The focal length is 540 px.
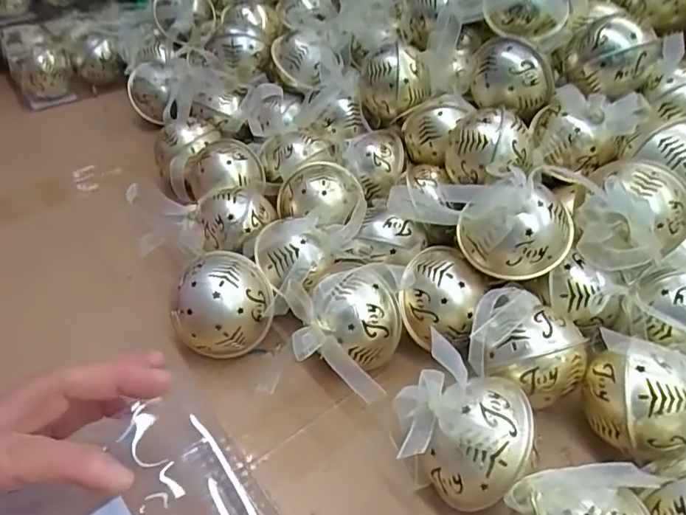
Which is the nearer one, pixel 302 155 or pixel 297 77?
pixel 302 155

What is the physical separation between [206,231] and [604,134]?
0.858 ft

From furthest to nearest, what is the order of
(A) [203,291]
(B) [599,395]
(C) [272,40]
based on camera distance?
(C) [272,40], (A) [203,291], (B) [599,395]

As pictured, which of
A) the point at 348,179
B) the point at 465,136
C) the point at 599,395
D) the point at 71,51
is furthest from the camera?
the point at 71,51

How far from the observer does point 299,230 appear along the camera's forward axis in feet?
1.061

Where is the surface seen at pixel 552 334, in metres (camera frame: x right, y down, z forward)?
(0.103, 0.038, 0.267)

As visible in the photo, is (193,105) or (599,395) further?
(193,105)

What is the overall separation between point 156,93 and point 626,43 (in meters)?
0.390

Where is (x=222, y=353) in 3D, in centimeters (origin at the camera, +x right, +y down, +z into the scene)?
(-7.0, 5.6, 31.6)

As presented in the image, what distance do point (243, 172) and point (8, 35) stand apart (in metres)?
0.380

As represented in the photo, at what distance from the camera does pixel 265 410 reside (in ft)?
0.972

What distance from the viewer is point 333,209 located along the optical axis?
1.189 feet

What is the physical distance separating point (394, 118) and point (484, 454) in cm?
26.0

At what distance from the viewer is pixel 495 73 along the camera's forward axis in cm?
37.4

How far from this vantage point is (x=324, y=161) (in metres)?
0.399

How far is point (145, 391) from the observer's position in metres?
0.237

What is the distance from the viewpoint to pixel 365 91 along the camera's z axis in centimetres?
41.7

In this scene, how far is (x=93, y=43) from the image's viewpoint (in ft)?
1.851

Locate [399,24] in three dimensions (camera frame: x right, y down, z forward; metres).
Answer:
(0.048, -0.196, 0.459)

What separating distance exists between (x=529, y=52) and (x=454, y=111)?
0.063m

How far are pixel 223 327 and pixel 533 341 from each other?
16.1cm

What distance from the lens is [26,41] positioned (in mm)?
555

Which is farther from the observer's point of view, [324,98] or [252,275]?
[324,98]
